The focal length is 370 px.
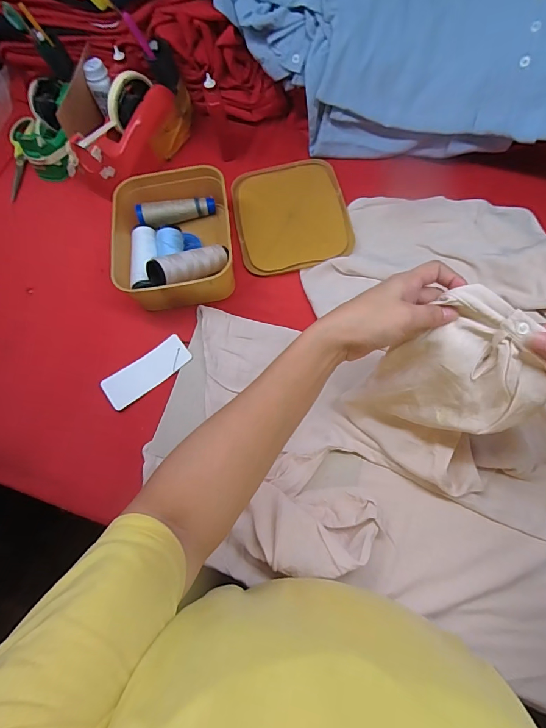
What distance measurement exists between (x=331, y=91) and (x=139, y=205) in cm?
31.8

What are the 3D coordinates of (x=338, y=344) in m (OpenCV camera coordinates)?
(0.055, -0.016, 0.317)

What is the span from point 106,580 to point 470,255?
0.54 metres

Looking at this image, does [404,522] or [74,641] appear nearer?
[74,641]

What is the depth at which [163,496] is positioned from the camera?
0.929ft

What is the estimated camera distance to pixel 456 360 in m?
0.34

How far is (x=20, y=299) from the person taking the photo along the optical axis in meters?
0.55

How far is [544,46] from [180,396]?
613 millimetres

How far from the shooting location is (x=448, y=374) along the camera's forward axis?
0.35 m

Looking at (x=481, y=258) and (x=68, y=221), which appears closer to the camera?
(x=481, y=258)

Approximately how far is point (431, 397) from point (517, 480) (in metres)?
0.15

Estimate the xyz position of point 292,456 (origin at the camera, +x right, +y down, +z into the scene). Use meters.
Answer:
(0.023, 0.110, 0.443)

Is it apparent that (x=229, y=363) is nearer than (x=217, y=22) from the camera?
Yes

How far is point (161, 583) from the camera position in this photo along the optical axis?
0.799 ft

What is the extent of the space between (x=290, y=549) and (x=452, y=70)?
623 millimetres

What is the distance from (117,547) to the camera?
0.25 metres

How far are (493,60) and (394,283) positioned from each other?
0.38 metres

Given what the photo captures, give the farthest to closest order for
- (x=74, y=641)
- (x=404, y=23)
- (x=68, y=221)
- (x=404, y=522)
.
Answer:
(x=68, y=221)
(x=404, y=23)
(x=404, y=522)
(x=74, y=641)

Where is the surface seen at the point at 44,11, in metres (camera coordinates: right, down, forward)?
(-0.355, -0.547, 0.581)

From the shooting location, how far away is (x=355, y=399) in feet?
1.45

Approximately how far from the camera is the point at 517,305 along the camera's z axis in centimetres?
47.0

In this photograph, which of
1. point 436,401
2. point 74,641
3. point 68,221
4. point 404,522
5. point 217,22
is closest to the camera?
point 74,641

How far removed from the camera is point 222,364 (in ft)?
1.63
